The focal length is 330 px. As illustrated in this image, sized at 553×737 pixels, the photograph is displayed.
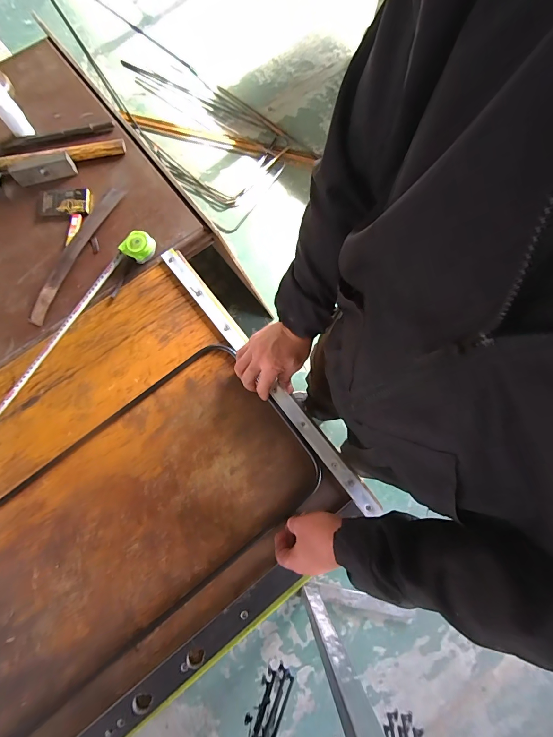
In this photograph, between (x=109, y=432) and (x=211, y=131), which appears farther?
(x=211, y=131)

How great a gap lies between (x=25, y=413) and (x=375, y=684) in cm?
143.1

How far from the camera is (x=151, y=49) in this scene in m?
1.72

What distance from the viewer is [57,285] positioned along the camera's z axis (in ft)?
2.07

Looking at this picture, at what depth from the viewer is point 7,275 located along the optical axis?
650 mm

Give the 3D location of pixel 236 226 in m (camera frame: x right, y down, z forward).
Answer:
(-0.191, -0.664, 1.539)

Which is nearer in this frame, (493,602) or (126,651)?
(493,602)

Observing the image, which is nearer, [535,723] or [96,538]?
[96,538]

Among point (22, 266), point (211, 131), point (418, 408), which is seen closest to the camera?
point (418, 408)

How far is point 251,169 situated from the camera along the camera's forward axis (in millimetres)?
1589

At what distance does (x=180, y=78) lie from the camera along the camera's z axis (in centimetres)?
166.2

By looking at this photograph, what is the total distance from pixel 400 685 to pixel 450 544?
129.0 centimetres

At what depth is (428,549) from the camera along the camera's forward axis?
13.05 inches

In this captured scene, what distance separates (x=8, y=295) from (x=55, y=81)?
554mm

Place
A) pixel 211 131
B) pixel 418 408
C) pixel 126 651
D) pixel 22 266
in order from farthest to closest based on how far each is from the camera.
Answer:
pixel 211 131 > pixel 22 266 > pixel 126 651 > pixel 418 408

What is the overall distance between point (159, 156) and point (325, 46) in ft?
3.56

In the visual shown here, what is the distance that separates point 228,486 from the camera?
58.2cm

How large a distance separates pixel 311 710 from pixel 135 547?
112.4 cm

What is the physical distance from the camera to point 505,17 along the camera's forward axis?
5.77 inches

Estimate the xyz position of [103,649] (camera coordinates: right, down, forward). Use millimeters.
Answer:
(-283, 459, 513)

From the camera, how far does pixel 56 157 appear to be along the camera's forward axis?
2.226 ft

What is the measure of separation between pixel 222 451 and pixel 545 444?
491mm

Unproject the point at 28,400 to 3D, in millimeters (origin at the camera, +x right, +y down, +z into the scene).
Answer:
(-470, 61, 598)
